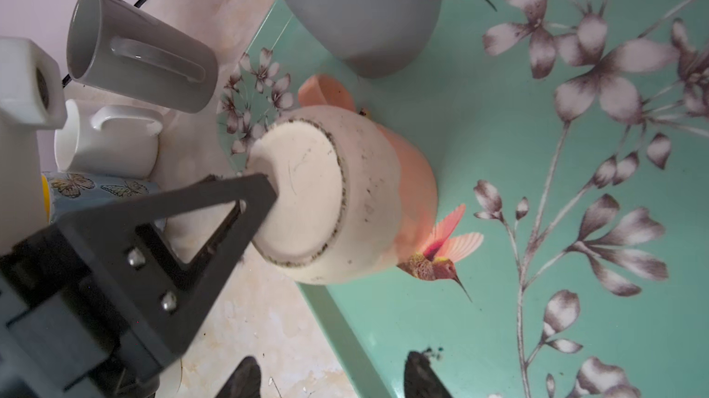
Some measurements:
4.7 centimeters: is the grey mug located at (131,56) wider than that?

yes

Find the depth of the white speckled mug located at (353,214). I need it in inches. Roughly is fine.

approx. 5 inches

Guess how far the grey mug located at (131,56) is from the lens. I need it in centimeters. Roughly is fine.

approx. 26 centimeters

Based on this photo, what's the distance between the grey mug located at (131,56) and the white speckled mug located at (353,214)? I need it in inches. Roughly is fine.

approx. 10 inches

